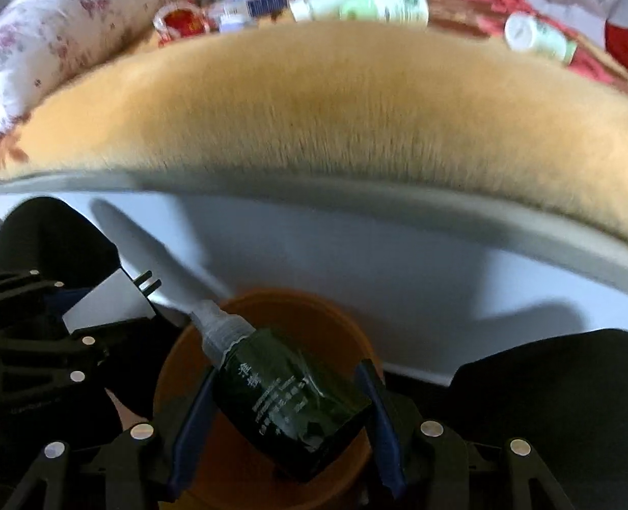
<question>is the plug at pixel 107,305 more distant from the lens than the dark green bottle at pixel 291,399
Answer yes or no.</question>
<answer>yes</answer>
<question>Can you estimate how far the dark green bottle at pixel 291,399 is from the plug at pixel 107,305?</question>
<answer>approx. 14.1 cm</answer>
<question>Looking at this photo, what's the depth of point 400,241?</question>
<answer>approx. 21.4 cm</answer>
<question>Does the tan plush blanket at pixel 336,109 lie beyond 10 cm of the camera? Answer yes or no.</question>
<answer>yes</answer>
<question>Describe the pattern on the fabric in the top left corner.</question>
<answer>It has a reddish-purple floral print on a white background.</answer>
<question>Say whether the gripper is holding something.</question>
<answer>Yes, it is.</answer>
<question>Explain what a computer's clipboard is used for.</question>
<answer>It temporarily stores copied or cut data so it can be pasted elsewhere.</answer>
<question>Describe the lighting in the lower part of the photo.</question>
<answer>Dim and shadowy</answer>
